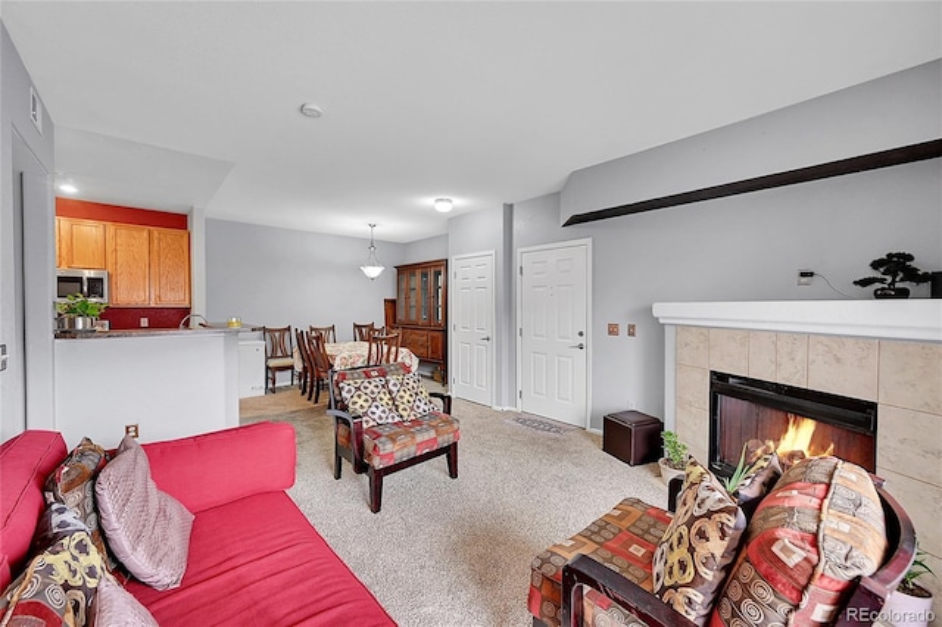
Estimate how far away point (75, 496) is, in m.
1.152
